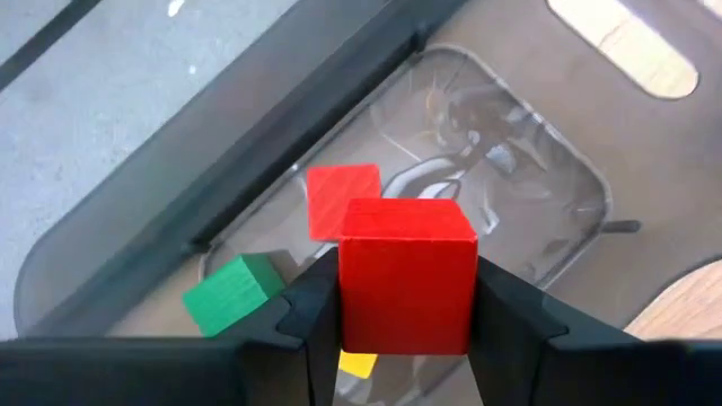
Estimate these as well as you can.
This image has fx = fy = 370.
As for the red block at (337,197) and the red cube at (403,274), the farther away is the red block.
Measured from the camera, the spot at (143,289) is 17.1 centimeters away.
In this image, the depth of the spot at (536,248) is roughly 17.0 centimeters.
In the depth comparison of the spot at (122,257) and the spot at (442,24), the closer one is the spot at (122,257).
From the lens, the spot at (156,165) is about 16.4 centimeters away.
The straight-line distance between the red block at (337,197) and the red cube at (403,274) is 6.8 centimeters.
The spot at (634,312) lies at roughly 16.4 centimeters from the camera.
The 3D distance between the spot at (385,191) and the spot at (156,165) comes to 10.6 centimeters.
